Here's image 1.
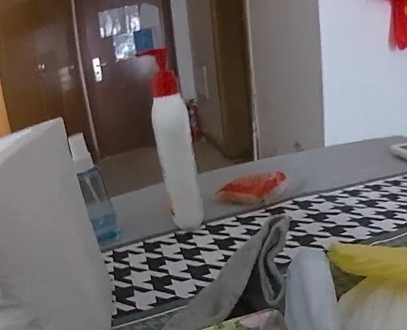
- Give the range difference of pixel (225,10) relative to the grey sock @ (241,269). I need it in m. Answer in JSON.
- {"result_m": 2.38}
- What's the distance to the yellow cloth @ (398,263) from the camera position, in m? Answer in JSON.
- {"result_m": 0.22}
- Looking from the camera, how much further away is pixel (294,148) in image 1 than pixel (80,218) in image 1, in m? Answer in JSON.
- {"result_m": 1.50}
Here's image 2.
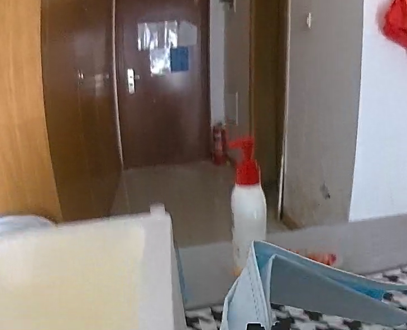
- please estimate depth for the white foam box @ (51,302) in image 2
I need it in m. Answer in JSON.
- {"result_m": 0.27}
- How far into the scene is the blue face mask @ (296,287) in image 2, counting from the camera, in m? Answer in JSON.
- {"result_m": 0.15}
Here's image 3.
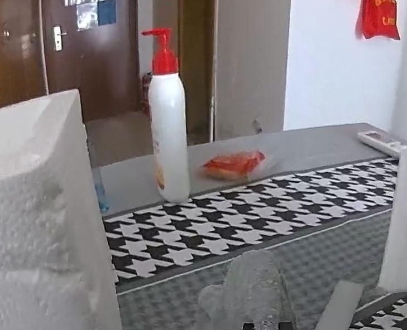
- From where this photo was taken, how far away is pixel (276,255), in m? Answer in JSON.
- {"result_m": 0.30}
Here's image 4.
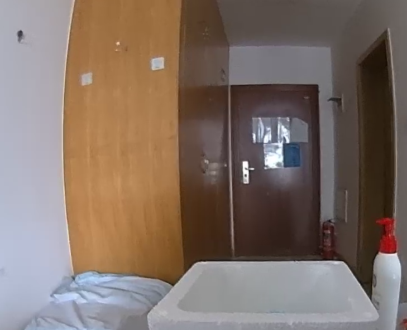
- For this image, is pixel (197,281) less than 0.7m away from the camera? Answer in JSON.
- {"result": true}
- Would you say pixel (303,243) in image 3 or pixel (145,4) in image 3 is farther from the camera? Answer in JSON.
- {"result": "pixel (145,4) in image 3"}
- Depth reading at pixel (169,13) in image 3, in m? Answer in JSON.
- {"result_m": 2.93}
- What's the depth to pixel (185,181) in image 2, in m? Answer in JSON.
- {"result_m": 3.34}
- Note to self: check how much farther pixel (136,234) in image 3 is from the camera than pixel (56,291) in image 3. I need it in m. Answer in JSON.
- {"result_m": 0.22}
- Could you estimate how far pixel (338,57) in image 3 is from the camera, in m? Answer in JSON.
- {"result_m": 1.46}
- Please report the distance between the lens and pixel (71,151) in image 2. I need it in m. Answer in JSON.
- {"result_m": 1.67}
